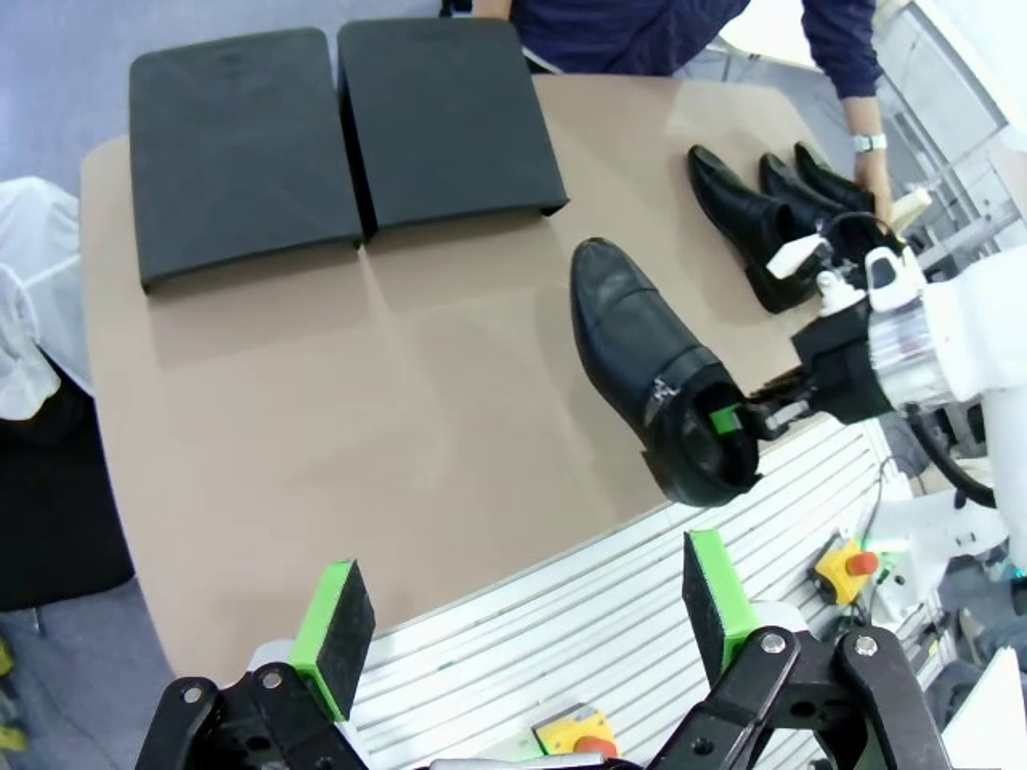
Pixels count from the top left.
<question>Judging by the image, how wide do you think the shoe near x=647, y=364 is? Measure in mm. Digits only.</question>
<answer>96</answer>
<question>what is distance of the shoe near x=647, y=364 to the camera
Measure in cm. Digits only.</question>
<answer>49.3</answer>
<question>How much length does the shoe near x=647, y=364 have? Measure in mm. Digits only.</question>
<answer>266</answer>
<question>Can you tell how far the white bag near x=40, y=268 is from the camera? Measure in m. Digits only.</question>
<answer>0.630</answer>
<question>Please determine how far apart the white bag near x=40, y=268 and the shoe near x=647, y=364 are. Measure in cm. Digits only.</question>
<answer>83.5</answer>
